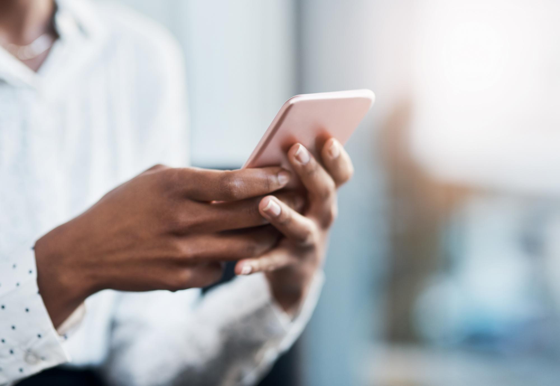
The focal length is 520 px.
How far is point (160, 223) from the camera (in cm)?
33.0
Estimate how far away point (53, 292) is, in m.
0.34
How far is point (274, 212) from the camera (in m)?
0.34
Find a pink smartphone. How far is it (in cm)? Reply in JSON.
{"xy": [311, 124], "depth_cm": 33.2}
